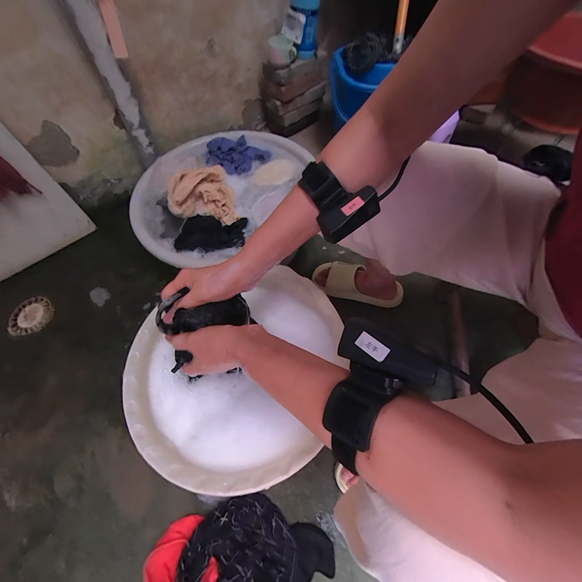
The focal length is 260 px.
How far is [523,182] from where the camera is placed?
1.142 ft

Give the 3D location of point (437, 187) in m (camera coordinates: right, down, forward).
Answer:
(0.197, -0.139, 0.348)

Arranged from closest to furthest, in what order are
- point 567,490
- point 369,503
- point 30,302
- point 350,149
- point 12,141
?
1. point 567,490
2. point 369,503
3. point 350,149
4. point 12,141
5. point 30,302

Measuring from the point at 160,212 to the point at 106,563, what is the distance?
73.9 centimetres

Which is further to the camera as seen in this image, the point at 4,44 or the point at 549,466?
the point at 4,44

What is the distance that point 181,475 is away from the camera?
1.128ft

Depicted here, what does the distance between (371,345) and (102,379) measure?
2.413 feet

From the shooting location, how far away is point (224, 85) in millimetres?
973

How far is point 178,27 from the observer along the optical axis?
0.764 meters

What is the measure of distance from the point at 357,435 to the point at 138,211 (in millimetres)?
703

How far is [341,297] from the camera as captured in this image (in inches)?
29.20

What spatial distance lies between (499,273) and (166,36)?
1.044m

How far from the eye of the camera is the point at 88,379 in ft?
2.163

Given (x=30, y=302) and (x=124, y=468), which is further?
(x=30, y=302)

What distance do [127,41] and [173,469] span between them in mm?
961

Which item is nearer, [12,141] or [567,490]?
[567,490]

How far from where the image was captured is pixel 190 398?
1.404ft

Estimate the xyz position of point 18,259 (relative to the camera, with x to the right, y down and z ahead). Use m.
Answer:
(-0.840, -0.098, 0.799)

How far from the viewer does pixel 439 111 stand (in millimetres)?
248

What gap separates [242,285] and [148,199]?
538 mm

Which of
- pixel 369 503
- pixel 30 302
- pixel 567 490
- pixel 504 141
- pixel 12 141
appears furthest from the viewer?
pixel 504 141

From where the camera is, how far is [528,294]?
1.277ft

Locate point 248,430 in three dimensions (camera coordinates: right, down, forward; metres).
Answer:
(-0.066, 0.214, 0.398)
